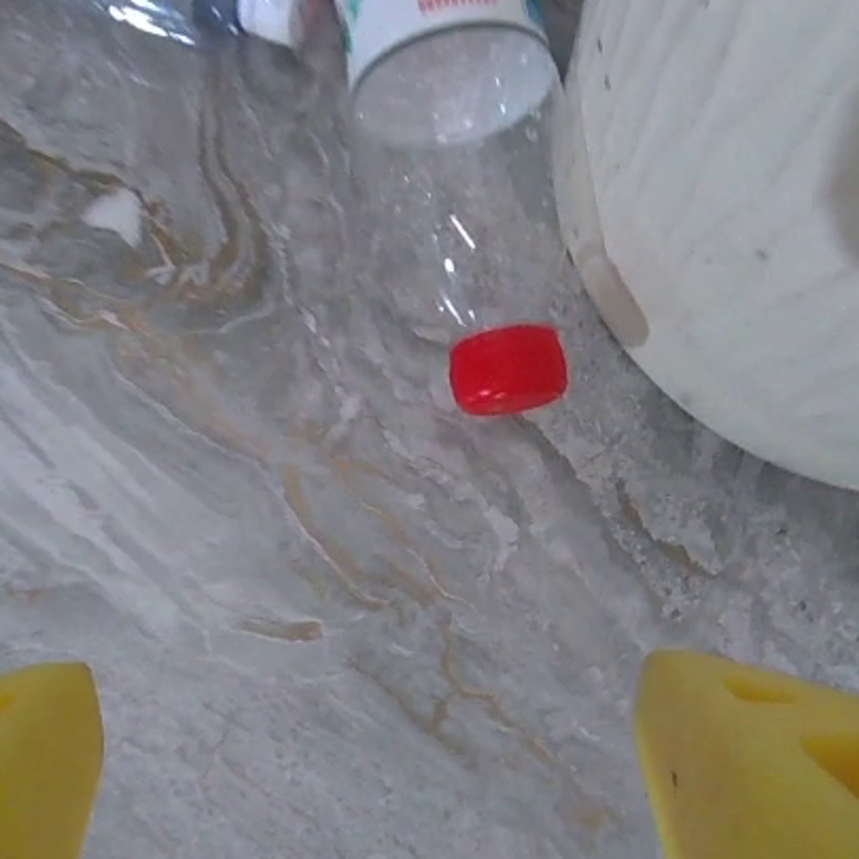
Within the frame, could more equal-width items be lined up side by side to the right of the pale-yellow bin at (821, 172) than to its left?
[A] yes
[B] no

B

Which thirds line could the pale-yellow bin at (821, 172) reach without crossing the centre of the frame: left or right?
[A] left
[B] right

B

